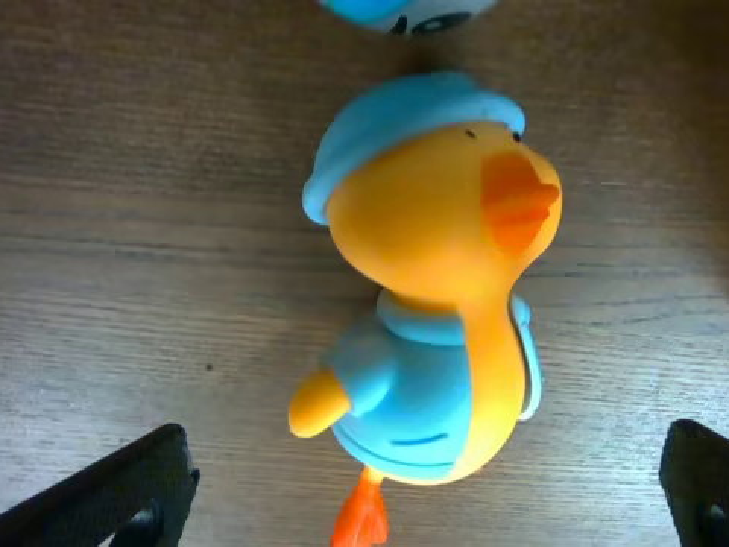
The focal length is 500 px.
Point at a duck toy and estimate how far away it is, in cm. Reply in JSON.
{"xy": [433, 195], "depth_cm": 9.5}
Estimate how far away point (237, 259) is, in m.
0.15
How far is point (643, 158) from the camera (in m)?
0.15
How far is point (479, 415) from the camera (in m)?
0.12
